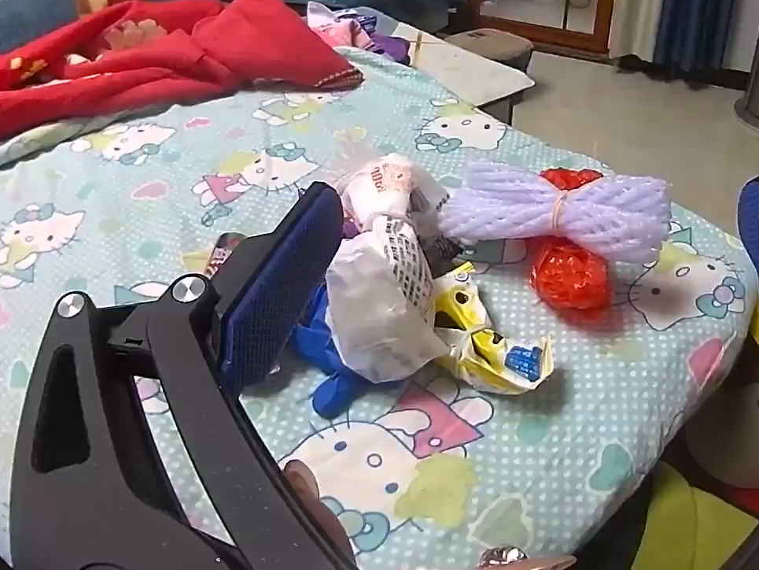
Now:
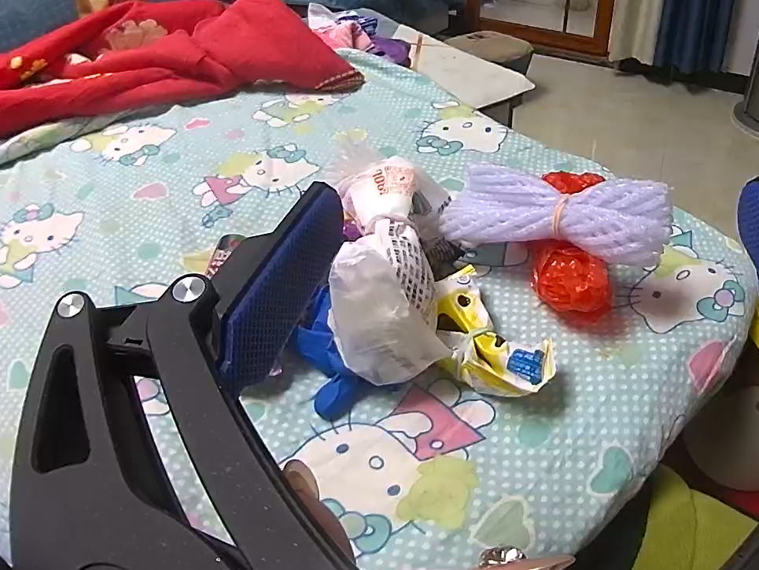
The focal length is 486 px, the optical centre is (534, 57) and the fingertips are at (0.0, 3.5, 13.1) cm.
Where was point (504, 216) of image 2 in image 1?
[502, 213]
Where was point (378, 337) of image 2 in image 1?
[377, 335]
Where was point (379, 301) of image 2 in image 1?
[377, 298]
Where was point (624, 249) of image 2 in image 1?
[623, 245]
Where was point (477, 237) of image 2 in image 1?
[475, 234]
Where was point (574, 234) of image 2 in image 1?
[573, 231]
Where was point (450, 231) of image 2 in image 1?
[449, 228]
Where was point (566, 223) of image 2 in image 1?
[565, 220]
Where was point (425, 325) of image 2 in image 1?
[423, 323]
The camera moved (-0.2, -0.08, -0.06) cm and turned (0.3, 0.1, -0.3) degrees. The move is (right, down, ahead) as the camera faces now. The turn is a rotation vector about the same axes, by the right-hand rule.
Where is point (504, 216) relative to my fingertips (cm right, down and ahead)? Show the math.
In image 1: (502, 213)
Lens distortion: small
Without the rotation = (502, 213) rotated by (-0.3, -0.1, 0.3) degrees = (500, 216)
Disparity in x = 500 - 504 = -4 px, too small to triangulate
Depth: about 29.0 cm
Right of the camera: about -1.8 cm
Down from the camera: about 9.8 cm
From the fingertips = (right, down, depth) - fingertips = (-1.8, 9.8, 29.0) - (0.0, 3.5, 13.1) = (-1.8, 6.3, 15.9) cm
If I closed now, would that point be between the fingertips? no
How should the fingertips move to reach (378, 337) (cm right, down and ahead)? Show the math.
In image 1: (377, 335)
Lens distortion: too large to triangulate
Depth: about 18.9 cm
Right of the camera: about -7.2 cm
Down from the camera: about 12.9 cm
From the fingertips = (right, down, depth) - fingertips = (-7.2, 12.9, 18.9) - (0.0, 3.5, 13.1) = (-7.2, 9.4, 5.8) cm
If I closed now, would that point be between the fingertips? no
